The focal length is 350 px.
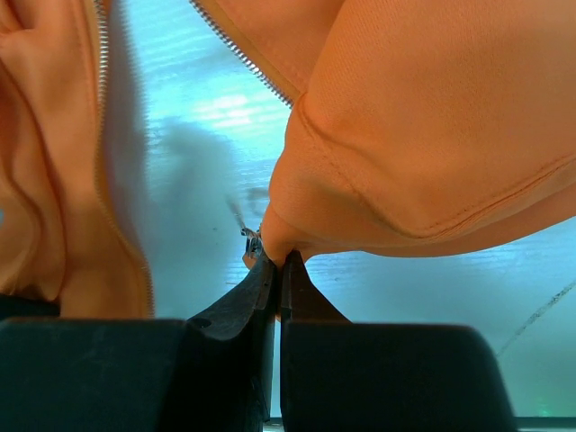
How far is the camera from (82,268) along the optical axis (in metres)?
0.23

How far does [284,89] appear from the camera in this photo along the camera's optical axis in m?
0.17

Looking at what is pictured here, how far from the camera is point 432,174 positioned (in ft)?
0.44

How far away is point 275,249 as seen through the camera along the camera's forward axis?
13.6 centimetres

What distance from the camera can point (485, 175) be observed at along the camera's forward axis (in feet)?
0.44

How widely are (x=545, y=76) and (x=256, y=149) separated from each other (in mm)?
129

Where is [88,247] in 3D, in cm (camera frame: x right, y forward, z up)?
(-13.0, 22.0, -2.1)

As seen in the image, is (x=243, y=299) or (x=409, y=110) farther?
(x=409, y=110)

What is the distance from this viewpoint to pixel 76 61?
181 mm

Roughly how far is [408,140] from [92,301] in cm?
22.1

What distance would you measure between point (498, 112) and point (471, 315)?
0.12m

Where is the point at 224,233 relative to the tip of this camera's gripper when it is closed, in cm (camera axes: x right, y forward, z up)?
(-3.6, 5.8, 0.7)

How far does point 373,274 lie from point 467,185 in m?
0.08

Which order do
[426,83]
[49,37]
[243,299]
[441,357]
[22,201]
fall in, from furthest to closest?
[22,201]
[49,37]
[426,83]
[243,299]
[441,357]

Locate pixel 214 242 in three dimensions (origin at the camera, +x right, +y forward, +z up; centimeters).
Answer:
(-4.8, 21.0, -1.7)

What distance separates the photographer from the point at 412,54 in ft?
0.41

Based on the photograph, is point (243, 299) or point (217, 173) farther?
point (217, 173)

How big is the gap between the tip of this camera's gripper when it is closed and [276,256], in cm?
1.8

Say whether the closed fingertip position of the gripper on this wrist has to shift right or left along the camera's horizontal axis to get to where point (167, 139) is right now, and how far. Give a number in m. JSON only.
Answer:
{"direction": "left", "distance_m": 0.066}

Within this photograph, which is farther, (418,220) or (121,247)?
(121,247)

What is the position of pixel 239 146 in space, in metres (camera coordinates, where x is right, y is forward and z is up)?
(-0.030, 0.191, 0.036)

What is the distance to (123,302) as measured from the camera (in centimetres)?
23.2

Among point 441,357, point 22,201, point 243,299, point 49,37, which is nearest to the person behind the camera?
point 441,357

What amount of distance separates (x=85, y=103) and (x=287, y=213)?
0.14 meters

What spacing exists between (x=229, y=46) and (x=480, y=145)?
123mm

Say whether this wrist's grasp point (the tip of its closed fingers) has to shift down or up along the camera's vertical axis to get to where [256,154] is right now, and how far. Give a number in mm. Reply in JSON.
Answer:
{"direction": "up", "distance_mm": 51}

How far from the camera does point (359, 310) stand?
20.4cm
